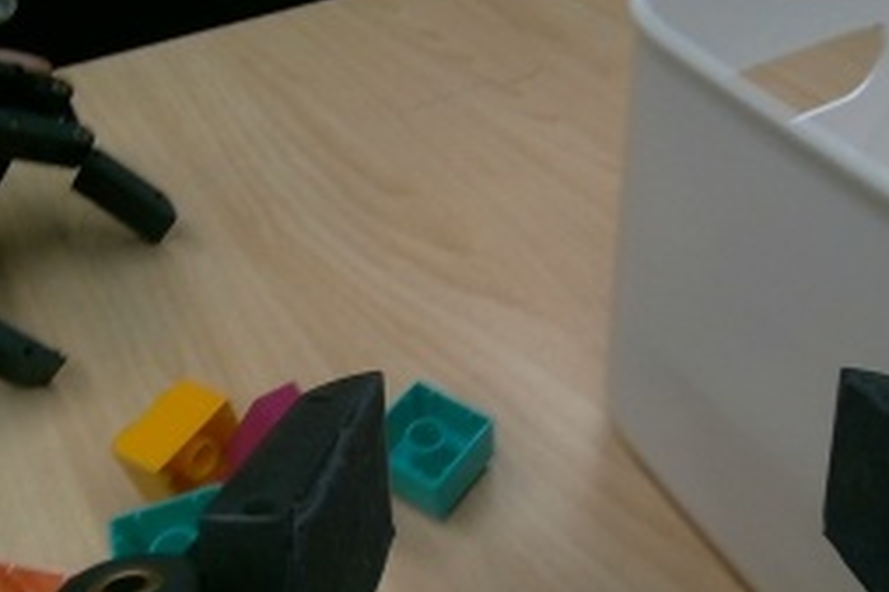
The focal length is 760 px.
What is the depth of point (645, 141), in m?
0.173
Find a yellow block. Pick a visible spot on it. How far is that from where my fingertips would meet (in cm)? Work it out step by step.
Where the fingertips would meet: at (604, 412), depth ≈ 11.2 cm
Yellow block: at (173, 443), depth ≈ 22.7 cm
Ahead = object depth - fingertip depth = 22.7 - 11.2 = 11.5 cm
Right of the fingertips ≈ -12.0 cm
Down from the fingertips ≈ 1.6 cm
Distance = √(ahead² + right² + down²) = √(11.5² + (-12.0)² + 1.6²) = 16.7 cm
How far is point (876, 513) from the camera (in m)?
0.088
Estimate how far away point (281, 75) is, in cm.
43.4
